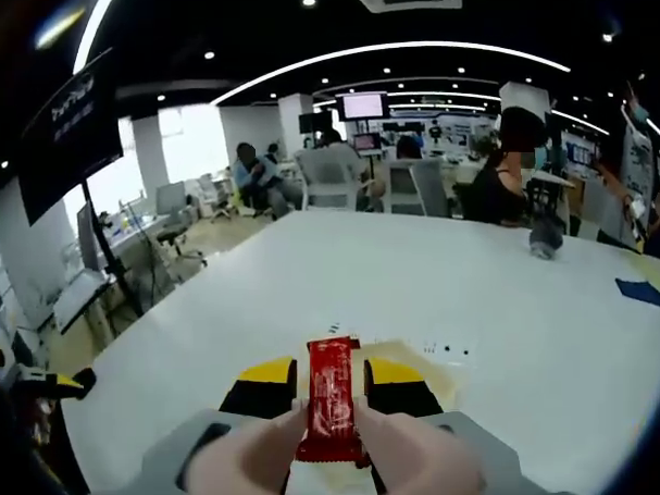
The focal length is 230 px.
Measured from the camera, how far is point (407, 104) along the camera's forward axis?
16.896ft

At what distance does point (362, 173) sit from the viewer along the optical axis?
1780mm

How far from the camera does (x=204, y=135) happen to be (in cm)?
427.0

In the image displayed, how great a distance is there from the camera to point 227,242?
2.88 meters

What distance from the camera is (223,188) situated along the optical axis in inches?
157.27

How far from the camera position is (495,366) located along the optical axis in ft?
0.81

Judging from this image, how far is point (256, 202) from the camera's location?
2.44 m

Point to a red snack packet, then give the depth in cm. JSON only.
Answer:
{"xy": [330, 419], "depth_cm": 8.5}

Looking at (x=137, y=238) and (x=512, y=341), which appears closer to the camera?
(x=512, y=341)

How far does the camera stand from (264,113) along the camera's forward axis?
5482 millimetres

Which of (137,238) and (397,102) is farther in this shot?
(397,102)

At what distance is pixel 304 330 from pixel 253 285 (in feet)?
0.71

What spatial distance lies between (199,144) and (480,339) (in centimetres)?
561.9

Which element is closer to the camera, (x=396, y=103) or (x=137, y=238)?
(x=137, y=238)

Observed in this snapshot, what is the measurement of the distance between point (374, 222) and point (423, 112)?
19.920 feet

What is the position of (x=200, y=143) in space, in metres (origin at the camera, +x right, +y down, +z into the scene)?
(-2.921, -2.380, 4.229)

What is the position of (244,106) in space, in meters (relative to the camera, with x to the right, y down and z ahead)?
(-2.247, -3.720, 4.910)

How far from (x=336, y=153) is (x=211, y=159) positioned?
14.089ft
